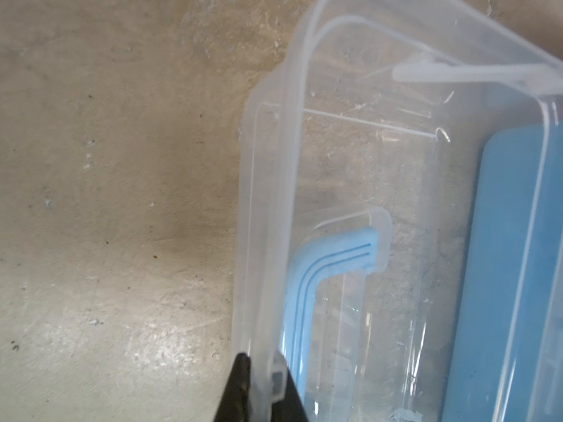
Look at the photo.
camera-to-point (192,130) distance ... 13cm
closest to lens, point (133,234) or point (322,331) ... point (133,234)
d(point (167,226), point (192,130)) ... 4cm
